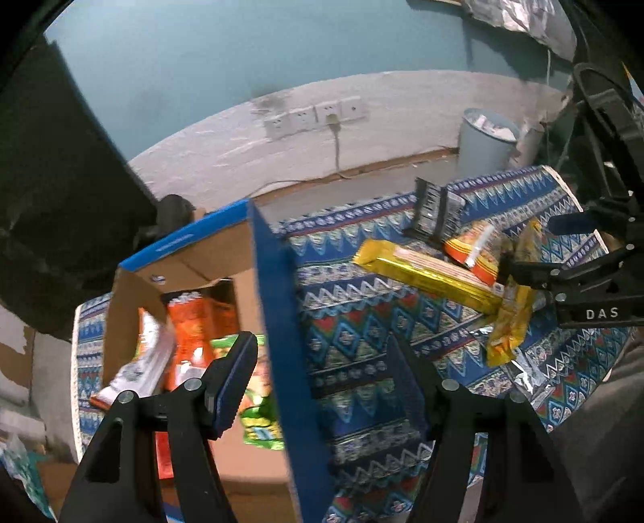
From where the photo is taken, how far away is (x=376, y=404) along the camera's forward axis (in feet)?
0.749

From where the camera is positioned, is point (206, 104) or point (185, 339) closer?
point (185, 339)

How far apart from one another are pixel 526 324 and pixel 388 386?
16.7 centimetres

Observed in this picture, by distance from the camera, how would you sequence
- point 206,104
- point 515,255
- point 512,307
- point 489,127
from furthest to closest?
point 489,127, point 206,104, point 515,255, point 512,307

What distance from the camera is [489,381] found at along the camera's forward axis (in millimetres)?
220

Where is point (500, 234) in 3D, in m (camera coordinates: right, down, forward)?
(0.232, -0.048, 0.256)

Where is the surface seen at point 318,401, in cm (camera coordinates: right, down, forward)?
(-0.2, 13.3, 22.8)

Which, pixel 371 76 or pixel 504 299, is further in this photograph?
pixel 371 76

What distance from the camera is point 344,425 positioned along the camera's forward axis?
0.214 meters

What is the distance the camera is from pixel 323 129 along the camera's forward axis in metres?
0.749

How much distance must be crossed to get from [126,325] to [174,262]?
0.371 feet

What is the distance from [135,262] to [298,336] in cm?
24.2

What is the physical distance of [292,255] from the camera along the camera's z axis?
1.044 ft

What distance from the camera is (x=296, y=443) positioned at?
13.9 cm

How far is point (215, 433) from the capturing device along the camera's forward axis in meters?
0.061

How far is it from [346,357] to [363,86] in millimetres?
794

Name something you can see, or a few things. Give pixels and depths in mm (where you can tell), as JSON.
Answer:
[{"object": "blue-edged cardboard box", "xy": [278, 322], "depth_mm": 198}, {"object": "long gold bar", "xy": [426, 274], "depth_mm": 274}, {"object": "dark fabric mass", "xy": [48, 181]}, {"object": "grey bin", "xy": [487, 141], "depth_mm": 604}]

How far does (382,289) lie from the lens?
301 mm
